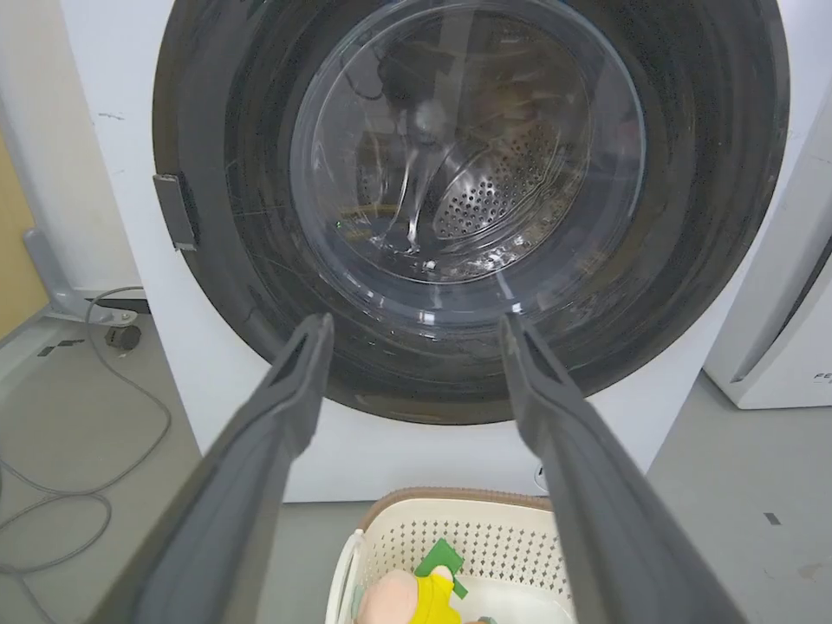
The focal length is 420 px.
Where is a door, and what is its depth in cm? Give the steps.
Position in the image: (698, 217)
Opposite edges: (163, 212), (764, 212)
Span in pixels = 764 - 163 = 601 px
Physical span ≈ 48.8 cm
Depth = focal length · physical span / span in pixels = 420 · 48.8 / 601 = 34.1 cm
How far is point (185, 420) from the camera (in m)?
0.763
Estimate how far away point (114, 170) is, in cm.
34.8
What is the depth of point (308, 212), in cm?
39.4
